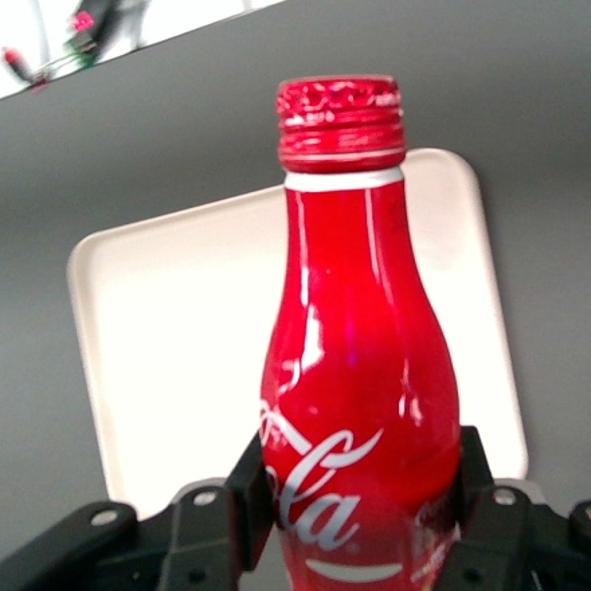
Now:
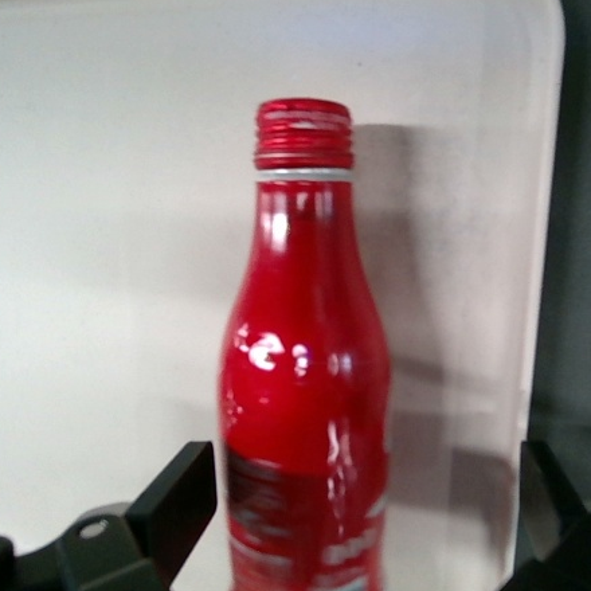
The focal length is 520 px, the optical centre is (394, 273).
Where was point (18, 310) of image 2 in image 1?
[224, 371]
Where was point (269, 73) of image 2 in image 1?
hidden
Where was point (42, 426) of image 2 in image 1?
[248, 432]
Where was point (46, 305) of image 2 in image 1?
[241, 363]
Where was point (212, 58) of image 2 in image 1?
hidden
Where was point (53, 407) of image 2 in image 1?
[253, 419]
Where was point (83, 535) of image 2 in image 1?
on the gripper
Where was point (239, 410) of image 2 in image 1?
moved
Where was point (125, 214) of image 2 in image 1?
hidden
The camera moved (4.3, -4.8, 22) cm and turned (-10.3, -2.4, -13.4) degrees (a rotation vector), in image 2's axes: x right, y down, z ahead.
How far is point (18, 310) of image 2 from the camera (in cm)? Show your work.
In image 1: (224, 371)
Lens distortion: small
Without the rotation = (224, 371) rotated by (10.3, 2.4, 13.4) degrees = (243, 238)
Disparity in x = 243 - 18 = 225 px
Pixels from centre = 243 - 394 = -151 px
Depth = (focal length * move right - pixels from centre * move ahead) / disparity = (520 * 4.3 - (-151) * 22) / 225 = (2236 - (-3322)) / 225 = 5558 / 225 = 24.7 cm
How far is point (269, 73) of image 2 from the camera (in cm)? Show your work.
In image 1: hidden, so can't triangulate
Estimated depth ~ 19.0 cm
